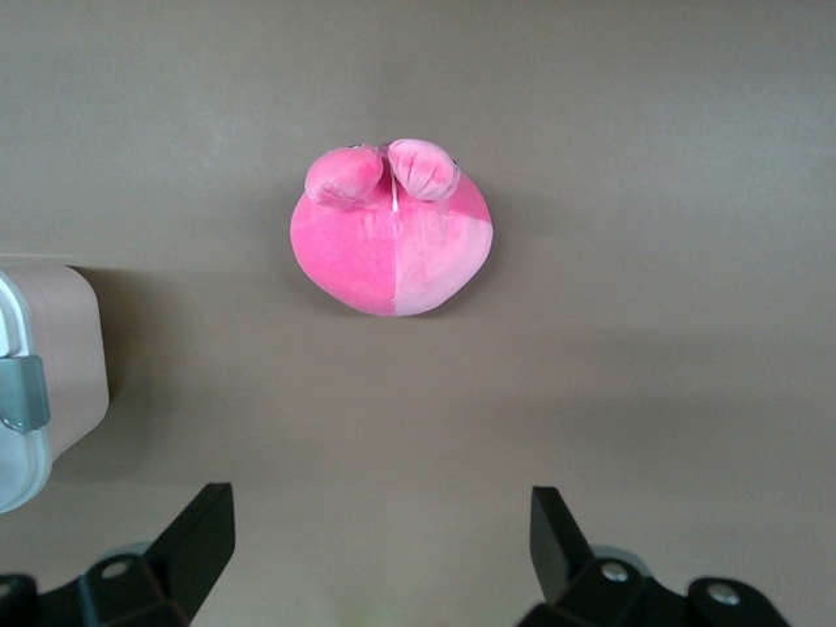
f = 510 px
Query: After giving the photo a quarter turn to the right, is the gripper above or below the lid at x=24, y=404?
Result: below
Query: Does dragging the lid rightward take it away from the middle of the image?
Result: no
